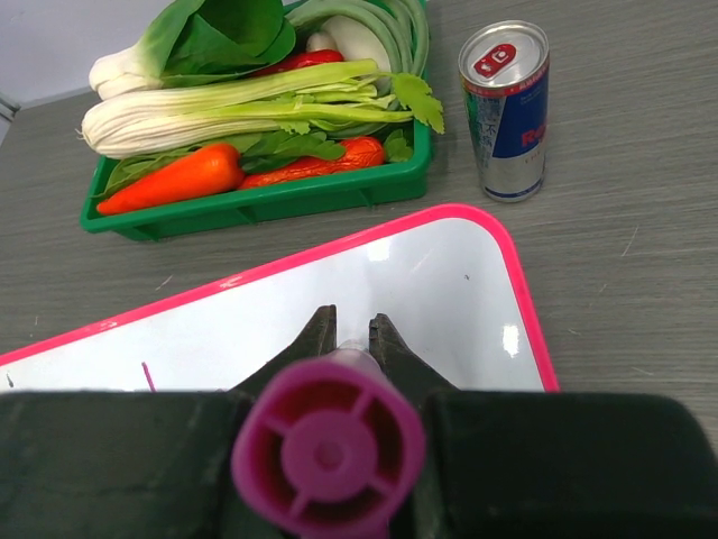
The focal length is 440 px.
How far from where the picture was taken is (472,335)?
0.557 ft

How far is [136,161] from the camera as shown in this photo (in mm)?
448

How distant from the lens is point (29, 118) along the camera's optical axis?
2.314 ft

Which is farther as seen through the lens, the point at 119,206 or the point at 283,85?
the point at 119,206

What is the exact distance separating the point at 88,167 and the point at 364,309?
57.3 centimetres

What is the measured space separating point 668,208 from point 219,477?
1.231 ft

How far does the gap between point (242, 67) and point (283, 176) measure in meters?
0.096

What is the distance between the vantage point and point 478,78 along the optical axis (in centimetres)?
25.9

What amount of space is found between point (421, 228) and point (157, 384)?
0.145 m

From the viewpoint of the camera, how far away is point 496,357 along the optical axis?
16.7 centimetres

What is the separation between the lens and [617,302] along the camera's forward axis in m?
0.309

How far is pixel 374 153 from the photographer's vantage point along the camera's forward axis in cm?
37.3

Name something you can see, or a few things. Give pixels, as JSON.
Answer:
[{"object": "marker", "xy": [327, 444]}]

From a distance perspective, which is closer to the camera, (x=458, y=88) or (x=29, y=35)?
(x=458, y=88)

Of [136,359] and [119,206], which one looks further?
[119,206]

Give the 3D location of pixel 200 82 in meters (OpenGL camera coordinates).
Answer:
(-0.144, 0.167, -0.391)

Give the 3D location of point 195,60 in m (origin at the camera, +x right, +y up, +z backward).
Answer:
(-0.137, 0.173, -0.361)

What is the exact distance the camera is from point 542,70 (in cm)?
24.8
